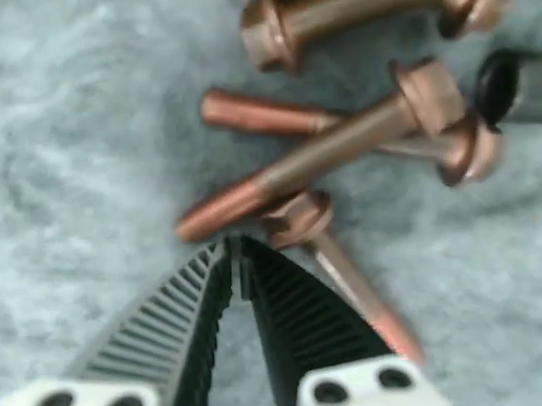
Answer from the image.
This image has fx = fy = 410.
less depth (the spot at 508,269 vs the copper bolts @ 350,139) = The copper bolts @ 350,139.
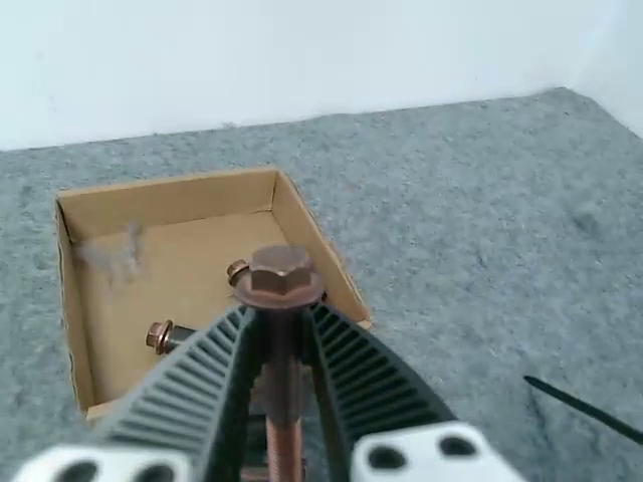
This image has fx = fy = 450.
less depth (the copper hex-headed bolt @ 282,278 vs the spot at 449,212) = The copper hex-headed bolt @ 282,278.
